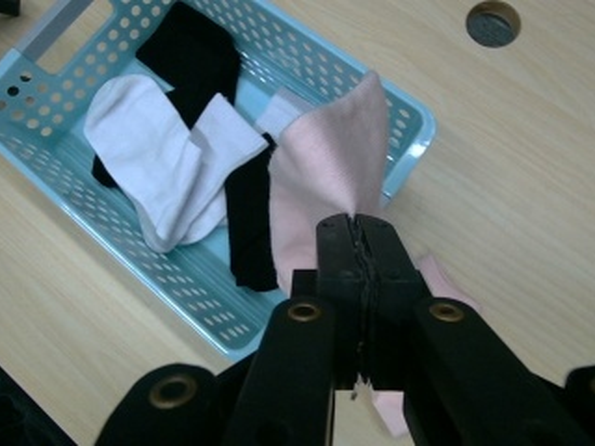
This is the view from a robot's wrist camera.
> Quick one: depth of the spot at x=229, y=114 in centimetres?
35.5 cm, roughly.
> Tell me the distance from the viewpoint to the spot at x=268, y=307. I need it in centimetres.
Depth: 33.8 cm.
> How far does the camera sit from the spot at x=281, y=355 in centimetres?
Close to 6.2 cm.
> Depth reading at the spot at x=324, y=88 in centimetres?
Looks like 34.1 cm.
